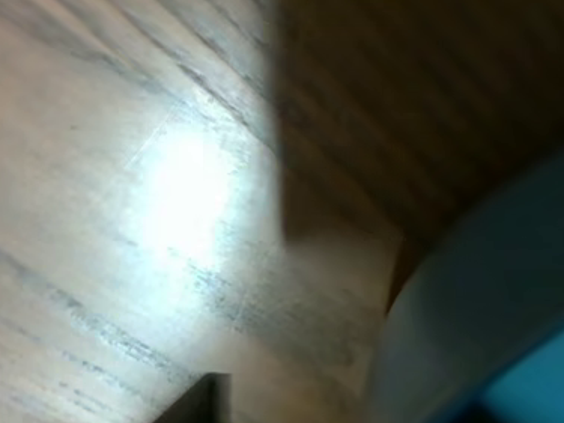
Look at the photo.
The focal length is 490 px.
The surface at column 170, row 325 appears at a camera distance of fourteen centimetres.
The depth of the surface at column 429, row 115 is eleven centimetres.
The surface at column 184, row 237 is at a depth of thirteen centimetres.
When the surface at column 221, row 202 and the surface at column 450, row 422 are compared by camera distance, the farther is the surface at column 221, row 202.
From where the picture was taken, the surface at column 263, row 280 is about thirteen centimetres away.
In camera coordinates, the surface at column 191, row 250 has a depth of thirteen centimetres.
Measured in 3D, the distance from the surface at column 170, row 325 to the surface at column 429, row 115 is nine centimetres.
